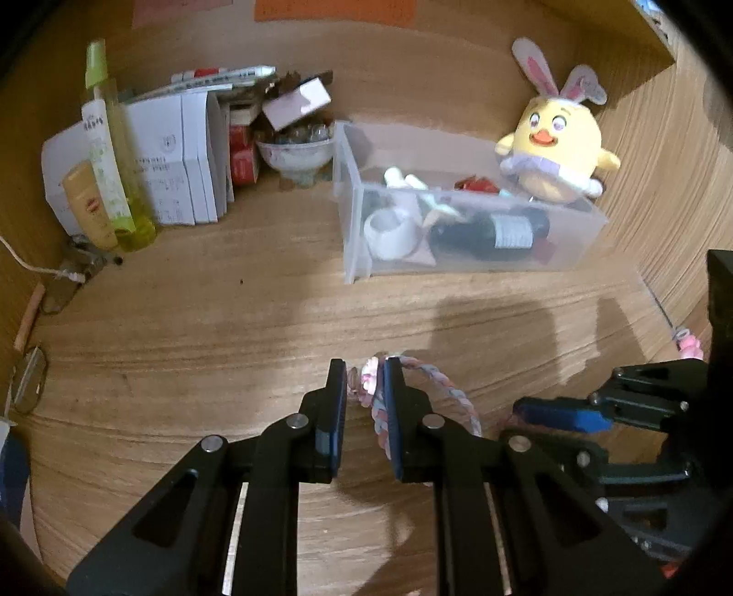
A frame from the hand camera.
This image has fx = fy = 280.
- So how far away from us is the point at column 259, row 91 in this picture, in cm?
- 21.7 centimetres
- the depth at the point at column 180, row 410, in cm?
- 12.7 centimetres
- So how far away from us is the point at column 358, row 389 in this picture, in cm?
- 14.2 centimetres
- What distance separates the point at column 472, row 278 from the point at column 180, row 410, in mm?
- 233 millimetres
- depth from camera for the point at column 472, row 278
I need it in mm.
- 224 millimetres
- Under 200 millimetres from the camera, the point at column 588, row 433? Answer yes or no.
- yes
